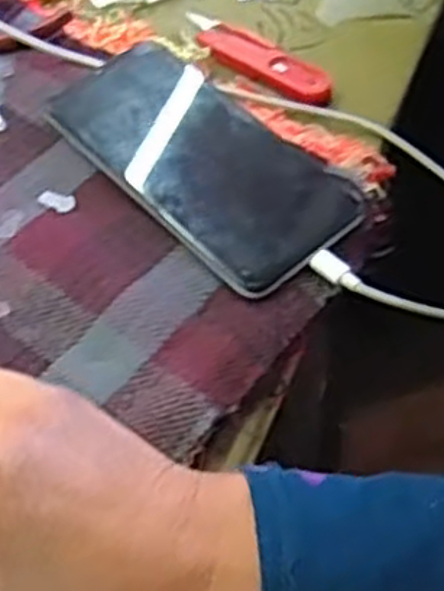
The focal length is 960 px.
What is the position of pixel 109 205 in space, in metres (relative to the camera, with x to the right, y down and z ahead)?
(-0.053, -0.042, 0.445)

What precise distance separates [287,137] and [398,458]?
88.0 centimetres

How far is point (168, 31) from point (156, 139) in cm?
10.6

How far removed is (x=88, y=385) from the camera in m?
0.39

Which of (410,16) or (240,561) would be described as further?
(410,16)

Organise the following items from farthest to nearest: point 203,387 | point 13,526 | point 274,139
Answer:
point 274,139 > point 203,387 > point 13,526

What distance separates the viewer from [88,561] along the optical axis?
0.983 feet

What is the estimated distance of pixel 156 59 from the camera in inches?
19.29

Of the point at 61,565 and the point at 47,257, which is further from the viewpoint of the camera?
the point at 47,257

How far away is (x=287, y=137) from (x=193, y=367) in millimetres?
138

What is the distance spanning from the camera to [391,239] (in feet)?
1.57

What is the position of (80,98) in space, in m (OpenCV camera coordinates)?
(-0.072, -0.100, 0.480)

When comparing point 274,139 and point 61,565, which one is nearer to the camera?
point 61,565

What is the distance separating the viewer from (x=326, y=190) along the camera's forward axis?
43.4 centimetres

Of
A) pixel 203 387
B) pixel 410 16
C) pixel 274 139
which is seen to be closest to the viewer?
pixel 203 387

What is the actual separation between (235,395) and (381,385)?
0.88 meters

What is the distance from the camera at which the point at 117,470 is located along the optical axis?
0.31 meters

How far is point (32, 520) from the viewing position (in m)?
0.30

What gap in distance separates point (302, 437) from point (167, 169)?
707 mm

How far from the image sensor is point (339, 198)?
0.43 meters

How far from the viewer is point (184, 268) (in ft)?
1.39

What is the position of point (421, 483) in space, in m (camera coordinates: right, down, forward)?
(0.070, 0.065, 0.341)
